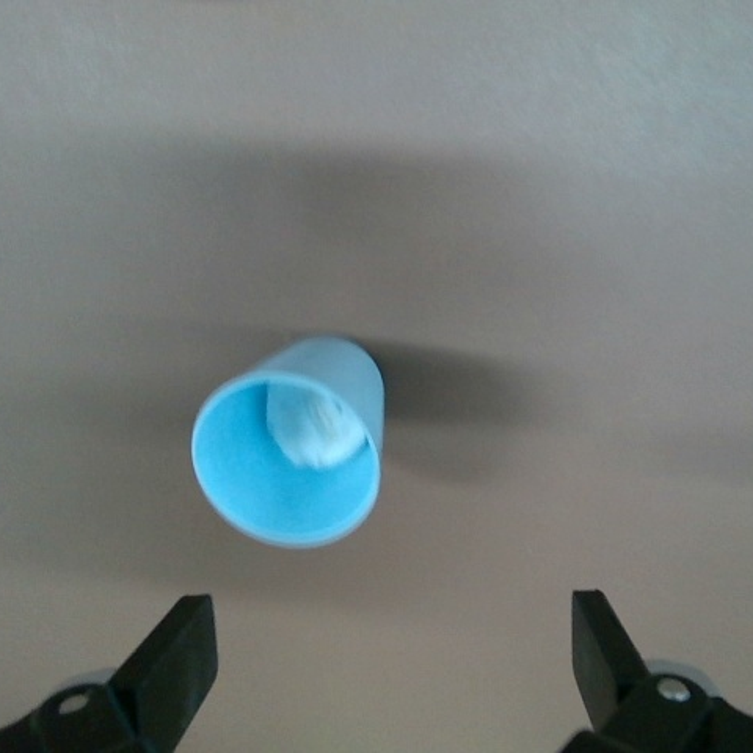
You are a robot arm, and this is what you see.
Aiming the tool tip at the light-blue cup located at (286, 440) without moving forward requires 6.8 cm left and 0.8 cm up.
